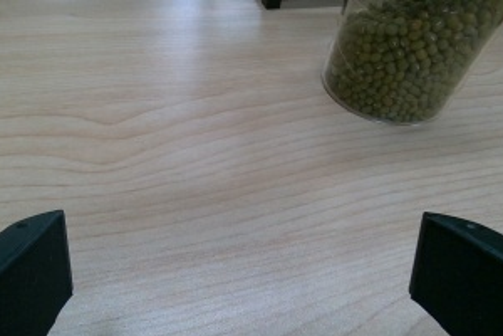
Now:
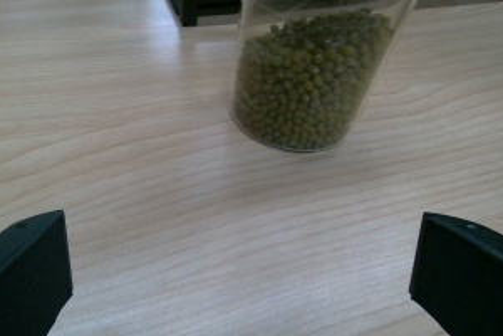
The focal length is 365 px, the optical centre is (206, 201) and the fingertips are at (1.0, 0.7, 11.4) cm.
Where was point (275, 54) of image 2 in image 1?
[389, 23]
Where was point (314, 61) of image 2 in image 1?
[433, 28]
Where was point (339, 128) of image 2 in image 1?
[440, 101]
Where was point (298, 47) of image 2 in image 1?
[411, 17]
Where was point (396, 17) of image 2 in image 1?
out of view
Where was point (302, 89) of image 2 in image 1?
[414, 58]
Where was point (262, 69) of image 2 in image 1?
[373, 39]
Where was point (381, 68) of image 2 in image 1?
[490, 39]
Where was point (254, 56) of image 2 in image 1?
[365, 26]
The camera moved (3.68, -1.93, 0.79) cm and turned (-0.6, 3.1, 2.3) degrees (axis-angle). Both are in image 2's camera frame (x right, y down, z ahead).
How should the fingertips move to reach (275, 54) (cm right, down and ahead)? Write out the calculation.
Same point in image 1: (389, 23)
Lens distortion: small
Without the rotation = (389, 23) rotated by (0.6, -3.1, -2.3) degrees = (359, 16)
Shift in x = 359 − 275 = 84 px
Pixels from centre = 359 − 206 = 153 px
Depth = (focal length × move right − pixels from centre × move ahead) ÷ shift = (365 × 3.68 − 153 × 0.79) ÷ 84 = (1343.2 − 120.87) ÷ 84 = 1222.33 ÷ 84 = 14.6 cm
Right of the camera = (x − centre x) × depth ÷ focal length = (275 − 206) × 14.6 ÷ 365 = 2.8 cm
Down from the camera = (y − centre y) × depth ÷ focal length = (54 − 201) × 14.6 ÷ 365 = -5.9 cm
From the fingertips = (right, down, depth) − fingertips = (2.8, -5.9, 14.6) − (1.0, 0.7, 11.4) = (1.8, -6.6, 3.2) cm
Between the fingers? no
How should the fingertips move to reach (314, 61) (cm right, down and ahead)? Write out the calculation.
Same point in image 1: (433, 28)
Lens distortion: small
Without the rotation = (433, 28) rotated by (0.6, -3.1, -2.3) degrees = (401, 20)
Shift in x = 401 − 314 = 87 px
Pixels from centre = 401 − 206 = 195 px
Depth = (focal length × move right − pixels from centre × move ahead) ÷ shift = (365 × 3.68 − 195 × 0.79) ÷ 87 = (1343.2 − 154.05) ÷ 87 = 1189.15 ÷ 87 = 13.7 cm
Right of the camera = (x − centre x) × depth ÷ focal length = (314 − 206) × 13.7 ÷ 365 = 4.1 cm
Down from the camera = (y − centre y) × depth ÷ focal length = (61 − 201) × 13.7 ÷ 365 = -5.3 cm
From the fingertips = (right, down, depth) − fingertips = (4.1, -5.3, 13.7) − (1.0, 0.7, 11.4) = (3.1, -6.0, 2.3) cm
Between the fingers? no
